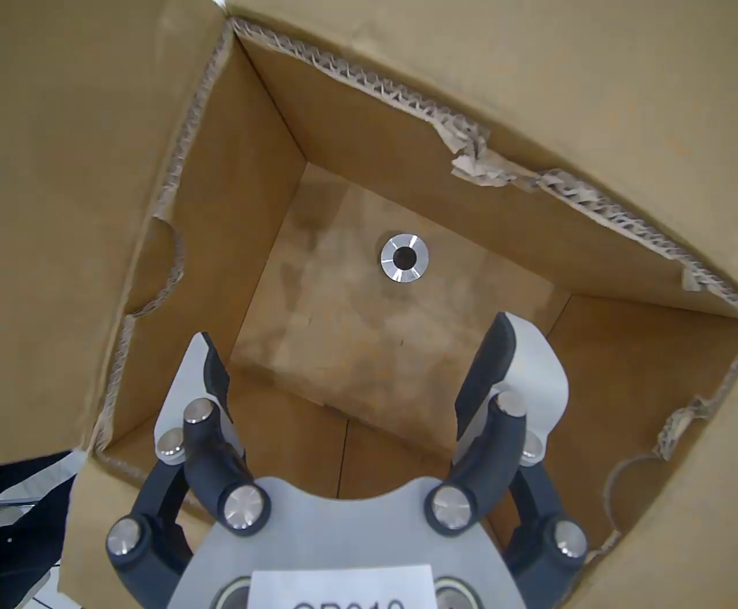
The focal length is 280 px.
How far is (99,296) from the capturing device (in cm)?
12.5

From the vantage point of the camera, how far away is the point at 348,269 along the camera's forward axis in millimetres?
275

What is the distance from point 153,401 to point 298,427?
116 millimetres

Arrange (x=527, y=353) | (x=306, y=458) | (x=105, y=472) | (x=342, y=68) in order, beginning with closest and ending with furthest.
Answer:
(x=527, y=353) → (x=342, y=68) → (x=105, y=472) → (x=306, y=458)

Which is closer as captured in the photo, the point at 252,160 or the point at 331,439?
the point at 252,160

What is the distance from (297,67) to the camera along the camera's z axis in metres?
0.121

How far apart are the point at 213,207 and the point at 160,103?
0.195 feet

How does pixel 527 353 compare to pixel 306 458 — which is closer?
pixel 527 353

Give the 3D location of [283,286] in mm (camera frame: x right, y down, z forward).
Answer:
(-76, -15, 278)

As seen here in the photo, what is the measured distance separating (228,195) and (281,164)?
2.63 inches

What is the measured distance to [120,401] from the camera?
0.153 meters

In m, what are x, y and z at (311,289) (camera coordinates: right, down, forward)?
(-0.049, -0.011, 0.278)

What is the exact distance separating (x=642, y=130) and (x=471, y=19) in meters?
0.083

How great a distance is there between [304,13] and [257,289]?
220 mm

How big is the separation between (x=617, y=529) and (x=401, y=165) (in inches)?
10.09

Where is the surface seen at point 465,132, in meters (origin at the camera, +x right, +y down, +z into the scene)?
(0.045, -0.072, 0.114)

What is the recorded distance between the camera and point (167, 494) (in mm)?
75

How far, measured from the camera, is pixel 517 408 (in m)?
0.073

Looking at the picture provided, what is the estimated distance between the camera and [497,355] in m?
0.089

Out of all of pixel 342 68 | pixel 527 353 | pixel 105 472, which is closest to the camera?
pixel 527 353

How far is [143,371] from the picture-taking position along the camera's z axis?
0.163 metres

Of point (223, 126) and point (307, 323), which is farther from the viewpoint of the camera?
point (307, 323)

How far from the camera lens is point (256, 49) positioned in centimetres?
12.0
